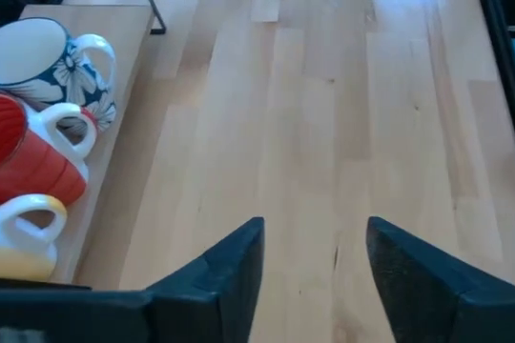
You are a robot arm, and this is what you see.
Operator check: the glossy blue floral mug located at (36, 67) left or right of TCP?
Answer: left
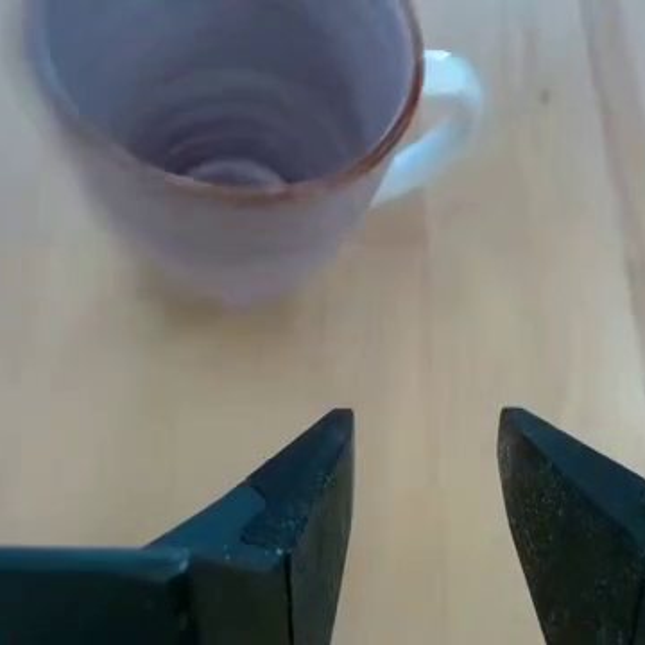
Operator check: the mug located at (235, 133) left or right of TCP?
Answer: left
